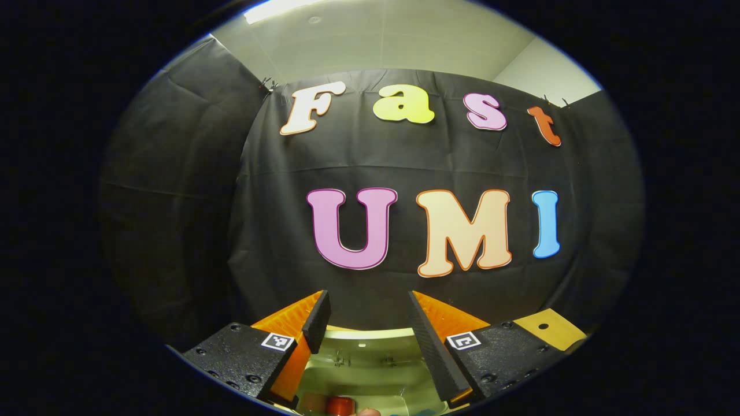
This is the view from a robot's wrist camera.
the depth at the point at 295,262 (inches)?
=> The camera is 23.9in from the point at 295,262.
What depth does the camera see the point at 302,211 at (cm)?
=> That's 60.0cm.
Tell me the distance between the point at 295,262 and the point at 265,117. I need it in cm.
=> Close to 73.2cm.
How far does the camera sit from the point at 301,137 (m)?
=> It's about 0.617m away.
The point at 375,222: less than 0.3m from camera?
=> No
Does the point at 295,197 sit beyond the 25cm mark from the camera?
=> Yes
